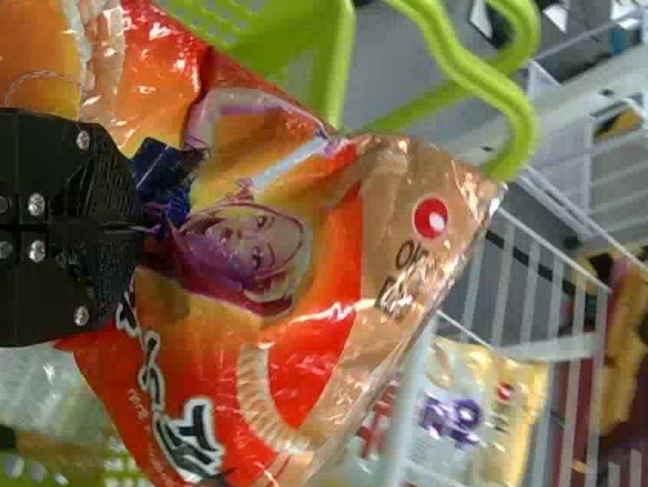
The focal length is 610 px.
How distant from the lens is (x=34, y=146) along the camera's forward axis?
0.128 metres

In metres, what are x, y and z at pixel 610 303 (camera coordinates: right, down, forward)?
(0.196, 0.041, 0.409)

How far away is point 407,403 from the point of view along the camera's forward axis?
297 mm

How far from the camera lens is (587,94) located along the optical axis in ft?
0.953

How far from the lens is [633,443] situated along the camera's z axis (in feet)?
1.139

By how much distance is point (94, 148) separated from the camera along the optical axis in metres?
0.150

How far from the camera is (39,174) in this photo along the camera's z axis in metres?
0.130

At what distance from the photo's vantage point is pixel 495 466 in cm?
49.9

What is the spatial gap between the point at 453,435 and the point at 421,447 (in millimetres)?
30

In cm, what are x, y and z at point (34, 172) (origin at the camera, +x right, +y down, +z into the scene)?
(-6.1, -1.5, 12.8)

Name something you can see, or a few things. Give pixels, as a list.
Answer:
- orange bag (275, 304)

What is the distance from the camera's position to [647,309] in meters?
0.376
